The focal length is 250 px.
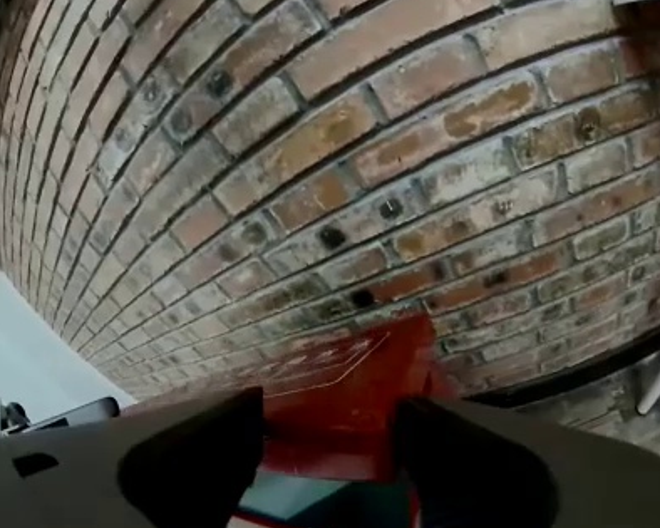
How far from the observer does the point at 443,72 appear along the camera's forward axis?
20.6 cm

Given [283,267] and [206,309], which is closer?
[283,267]

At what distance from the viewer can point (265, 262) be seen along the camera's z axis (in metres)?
0.380

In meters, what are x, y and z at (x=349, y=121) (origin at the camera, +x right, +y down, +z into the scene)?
(0.020, -0.154, 0.251)

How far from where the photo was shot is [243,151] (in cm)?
28.8

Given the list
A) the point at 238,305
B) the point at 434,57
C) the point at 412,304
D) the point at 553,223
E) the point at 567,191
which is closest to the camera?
the point at 434,57

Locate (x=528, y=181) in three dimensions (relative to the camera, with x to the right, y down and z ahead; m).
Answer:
(0.236, -0.098, 0.247)

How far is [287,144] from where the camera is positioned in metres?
0.276

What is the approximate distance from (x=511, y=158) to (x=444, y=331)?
289mm

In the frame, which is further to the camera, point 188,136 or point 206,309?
point 206,309

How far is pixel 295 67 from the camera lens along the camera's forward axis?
227 mm

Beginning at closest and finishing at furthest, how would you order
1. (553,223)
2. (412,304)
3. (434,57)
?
(434,57) → (553,223) → (412,304)

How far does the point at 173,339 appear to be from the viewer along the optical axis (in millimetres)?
571

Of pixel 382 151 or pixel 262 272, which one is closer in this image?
pixel 382 151

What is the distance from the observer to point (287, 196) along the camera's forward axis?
31.4cm

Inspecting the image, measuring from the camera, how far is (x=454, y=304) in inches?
14.49

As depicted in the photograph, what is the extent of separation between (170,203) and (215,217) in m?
0.081

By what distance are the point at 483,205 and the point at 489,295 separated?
153mm

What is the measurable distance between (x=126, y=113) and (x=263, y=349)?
488mm

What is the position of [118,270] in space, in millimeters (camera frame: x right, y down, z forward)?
(-462, 15, 462)

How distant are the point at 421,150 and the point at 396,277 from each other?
178 mm

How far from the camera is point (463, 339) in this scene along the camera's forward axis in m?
0.410

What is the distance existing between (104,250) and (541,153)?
2.483ft
